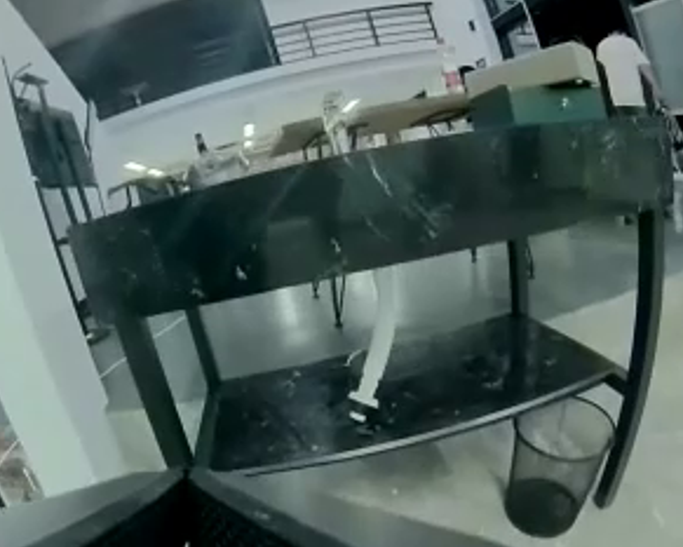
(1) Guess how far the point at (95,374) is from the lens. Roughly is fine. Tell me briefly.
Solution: 0.9 metres, roughly.
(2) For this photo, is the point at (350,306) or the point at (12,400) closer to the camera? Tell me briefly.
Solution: The closer one is the point at (12,400).
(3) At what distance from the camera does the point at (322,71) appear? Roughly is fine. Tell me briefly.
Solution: Around 5.8 metres.
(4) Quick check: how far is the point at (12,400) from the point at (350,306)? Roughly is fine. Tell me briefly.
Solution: Roughly 1.3 metres in a straight line.
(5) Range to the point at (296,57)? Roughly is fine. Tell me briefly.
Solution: The camera is 5.6 metres from the point at (296,57).
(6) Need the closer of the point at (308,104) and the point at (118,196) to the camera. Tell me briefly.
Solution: The point at (118,196) is closer.
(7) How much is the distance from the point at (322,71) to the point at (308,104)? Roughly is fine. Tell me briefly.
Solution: Estimated: 0.6 metres.
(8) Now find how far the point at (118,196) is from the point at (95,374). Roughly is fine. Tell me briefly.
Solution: Estimated: 2.5 metres.
